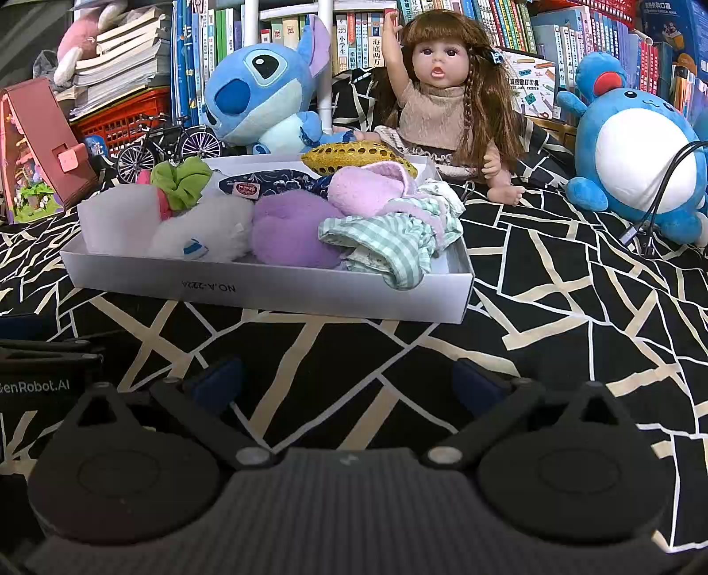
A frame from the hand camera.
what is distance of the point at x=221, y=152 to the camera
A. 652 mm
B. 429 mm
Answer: B
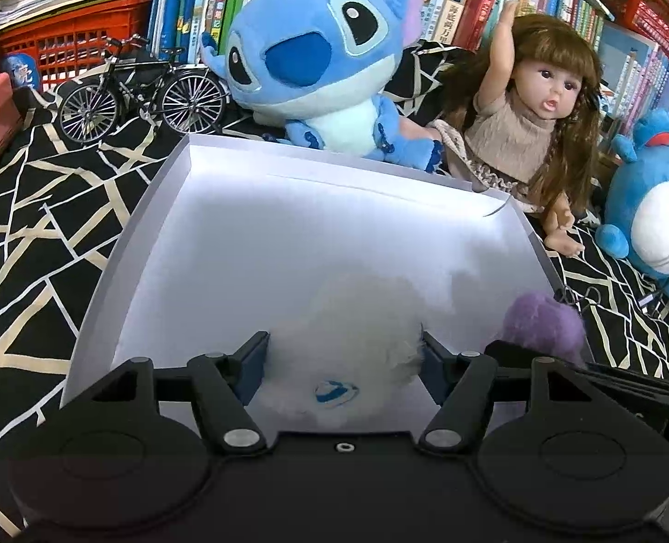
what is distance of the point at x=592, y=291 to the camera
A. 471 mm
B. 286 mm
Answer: B
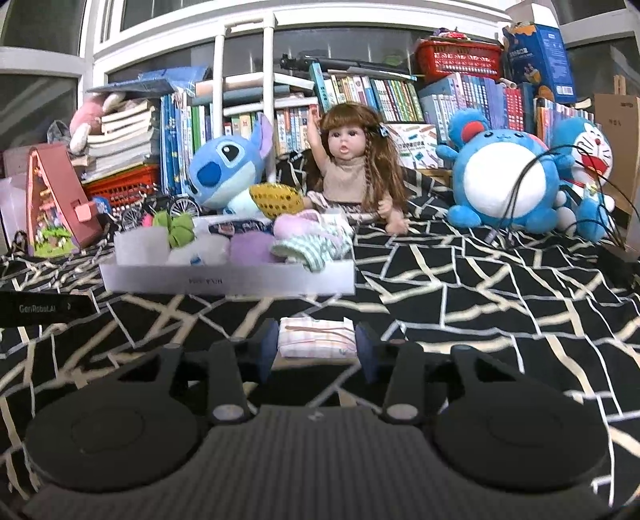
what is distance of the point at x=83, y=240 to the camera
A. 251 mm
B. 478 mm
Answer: B
